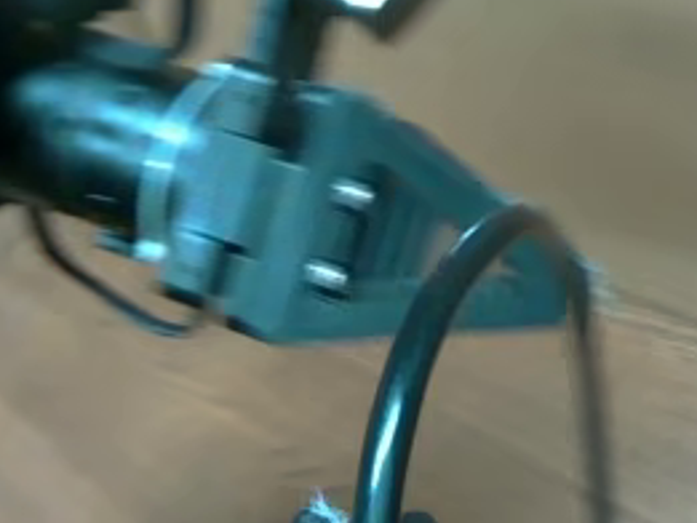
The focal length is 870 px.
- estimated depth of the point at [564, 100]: 602 mm
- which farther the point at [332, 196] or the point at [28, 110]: the point at [28, 110]
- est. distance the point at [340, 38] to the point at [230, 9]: 148 mm
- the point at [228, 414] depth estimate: 756 mm
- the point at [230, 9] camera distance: 830 mm
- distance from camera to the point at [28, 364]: 873 mm
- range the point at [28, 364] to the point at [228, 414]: 246 mm
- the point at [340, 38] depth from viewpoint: 739 mm
